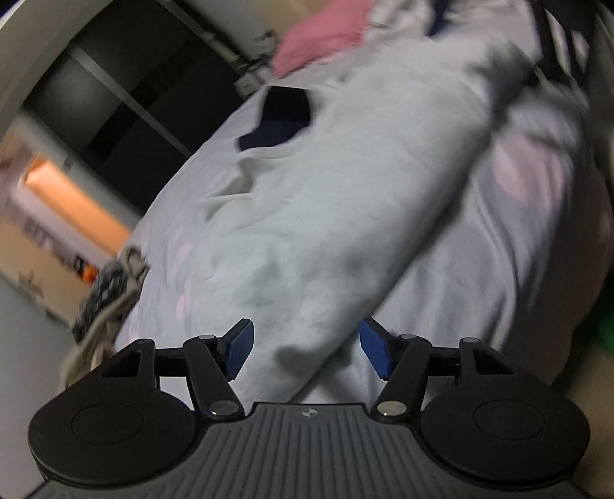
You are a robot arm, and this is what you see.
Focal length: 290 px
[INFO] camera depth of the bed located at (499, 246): 6.1 inches.
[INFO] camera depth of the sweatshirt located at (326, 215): 8.5 inches.
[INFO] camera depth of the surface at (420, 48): 10.6 inches.
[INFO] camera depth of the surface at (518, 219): 6.1 inches.
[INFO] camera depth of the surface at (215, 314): 8.7 inches.
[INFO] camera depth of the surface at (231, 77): 78.4 inches.
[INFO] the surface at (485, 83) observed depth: 7.3 inches.
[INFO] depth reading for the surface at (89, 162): 67.1 inches.
